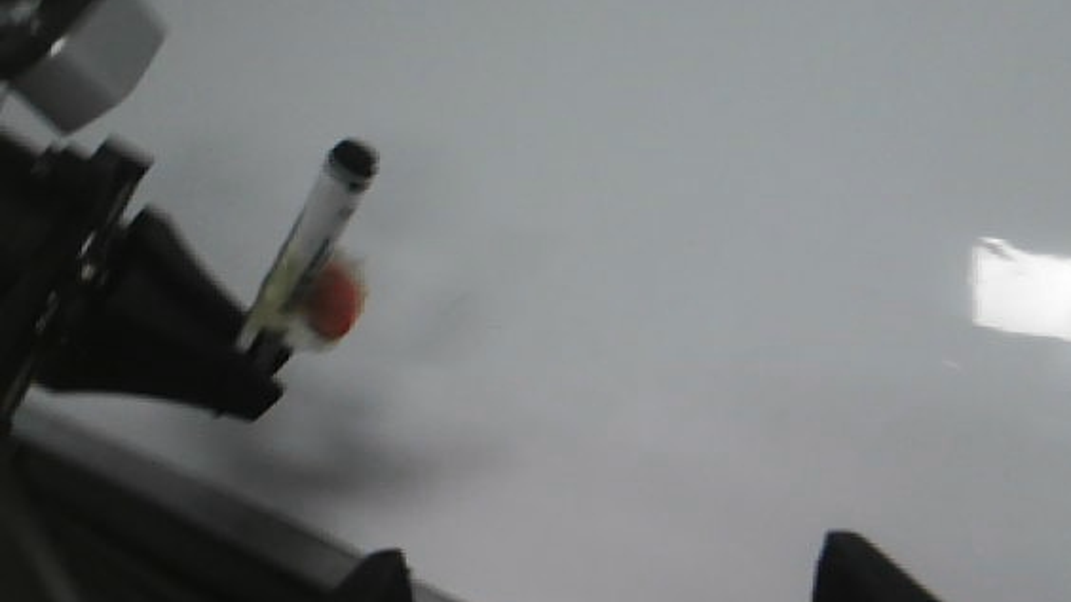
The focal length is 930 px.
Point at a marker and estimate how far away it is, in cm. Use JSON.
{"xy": [348, 171], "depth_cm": 31.1}
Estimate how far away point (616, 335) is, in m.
0.399
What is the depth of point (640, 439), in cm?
37.8
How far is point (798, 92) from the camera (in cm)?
40.3
